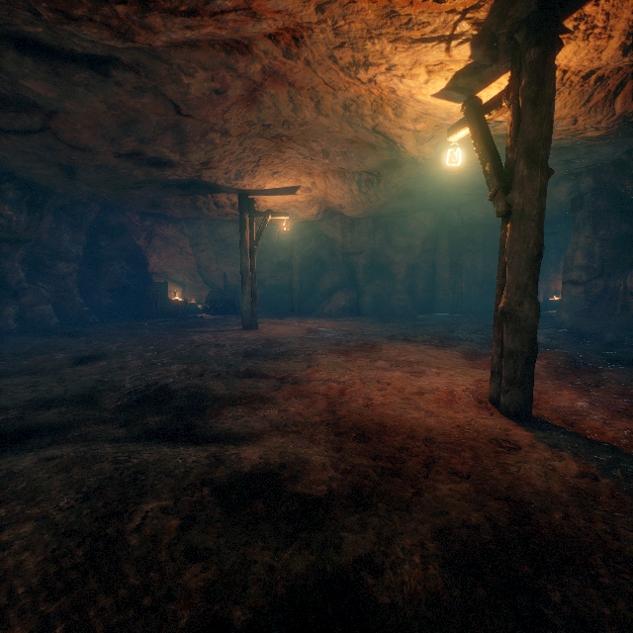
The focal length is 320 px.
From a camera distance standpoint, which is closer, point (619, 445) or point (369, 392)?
point (619, 445)

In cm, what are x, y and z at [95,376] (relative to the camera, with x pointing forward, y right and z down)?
(575, -402, 109)

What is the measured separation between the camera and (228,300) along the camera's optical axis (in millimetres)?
16297

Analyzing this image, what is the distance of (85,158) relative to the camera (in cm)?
731

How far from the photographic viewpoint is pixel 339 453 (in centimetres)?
317

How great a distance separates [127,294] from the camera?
16.6 metres

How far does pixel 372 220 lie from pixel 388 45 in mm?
10949

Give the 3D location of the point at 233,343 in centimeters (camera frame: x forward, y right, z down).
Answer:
(854, -223, 73)

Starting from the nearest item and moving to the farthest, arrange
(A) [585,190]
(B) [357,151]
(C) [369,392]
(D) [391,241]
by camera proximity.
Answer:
(C) [369,392]
(B) [357,151]
(A) [585,190]
(D) [391,241]

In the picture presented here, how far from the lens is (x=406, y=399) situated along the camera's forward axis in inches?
179

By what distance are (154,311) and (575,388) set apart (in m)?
15.5

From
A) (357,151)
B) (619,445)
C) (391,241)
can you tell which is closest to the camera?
(619,445)

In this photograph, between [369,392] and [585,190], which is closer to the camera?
[369,392]

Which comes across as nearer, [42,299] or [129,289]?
[42,299]

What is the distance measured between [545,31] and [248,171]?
7769 millimetres

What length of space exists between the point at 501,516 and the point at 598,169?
466 inches

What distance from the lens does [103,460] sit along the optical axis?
292cm

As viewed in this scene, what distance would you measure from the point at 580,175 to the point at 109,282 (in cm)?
1957

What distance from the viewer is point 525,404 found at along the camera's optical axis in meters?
3.96

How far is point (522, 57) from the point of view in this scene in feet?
12.1

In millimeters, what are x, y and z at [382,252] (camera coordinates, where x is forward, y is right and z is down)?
(16172, 3361, -3260)

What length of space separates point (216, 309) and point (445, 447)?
47.8ft

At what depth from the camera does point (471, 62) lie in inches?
169
